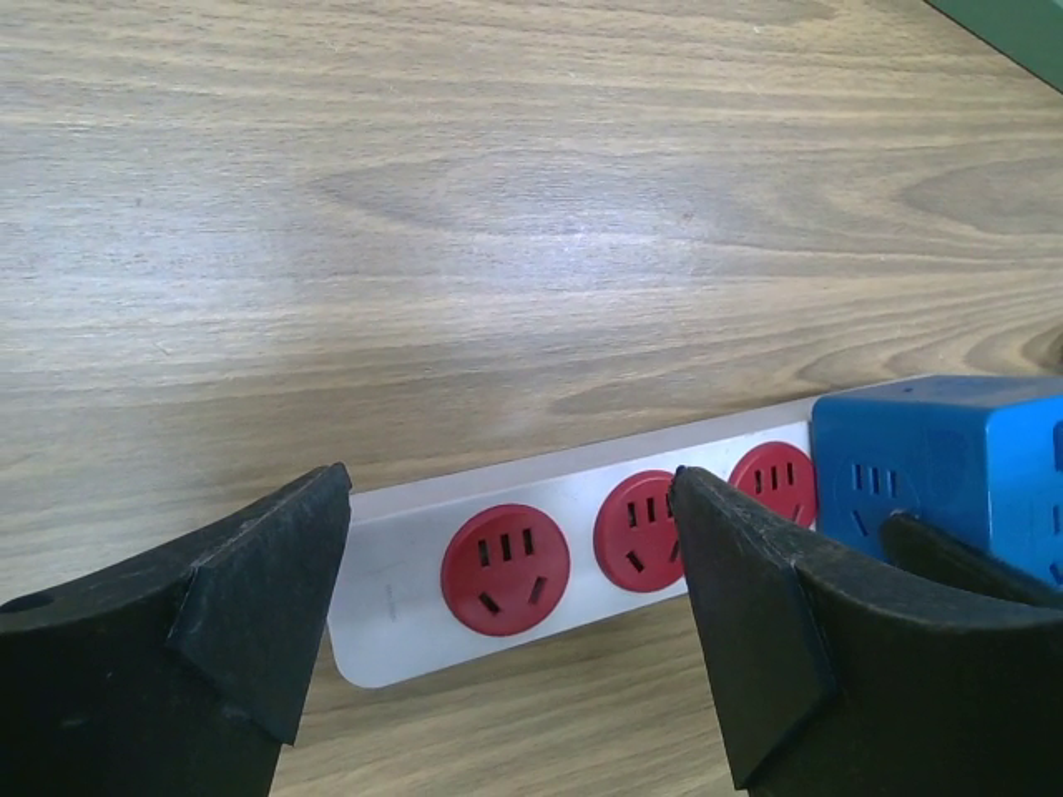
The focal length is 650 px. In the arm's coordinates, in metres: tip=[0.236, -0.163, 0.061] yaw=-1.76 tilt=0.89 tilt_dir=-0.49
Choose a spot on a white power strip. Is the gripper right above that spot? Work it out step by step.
White power strip: at (392, 626)
Where the gripper would land: (457, 452)
Gap right in the picture ≈ -0.023 m
Gap up in the picture ≈ -0.042 m
Picture right, in the arm's axes = (cos(yaw), sin(yaw)) = (cos(-1.76), sin(-1.76)) = (-0.188, -0.982)
Picture up, in the arm's axes = (-sin(yaw), cos(yaw)) = (0.982, -0.188)
Move = gap right × picture right + gap up × picture up = -0.023 × (-0.188, -0.982) + (-0.042) × (0.982, -0.188) = (-0.037, 0.030) m
Goal = tip + move = (0.236, -0.163) + (-0.037, 0.030) = (0.199, -0.133) m
Length of the move = √((-0.037)² + 0.030²) = 0.048 m
Lined up (within 0.02 m)? 0.048 ≥ 0.02, so no
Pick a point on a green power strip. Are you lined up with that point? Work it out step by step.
Green power strip: at (1023, 29)
Where the gripper would land: (457, 452)
Gap right in the picture ≈ 0.218 m
Gap up in the picture ≈ 0.155 m
Picture right, in the arm's axes = (cos(yaw), sin(yaw)) = (cos(-1.76), sin(-1.76)) = (-0.188, -0.982)
Picture up, in the arm's axes = (-sin(yaw), cos(yaw)) = (0.982, -0.188)
Move = gap right × picture right + gap up × picture up = 0.218 × (-0.188, -0.982) + 0.155 × (0.982, -0.188) = (0.111, -0.243) m
Goal = tip + move = (0.236, -0.163) + (0.111, -0.243) = (0.347, -0.406) m
Length of the move = √(0.111² + (-0.243)²) = 0.267 m
Lined up (within 0.02 m)? 0.267 ≥ 0.02, so no
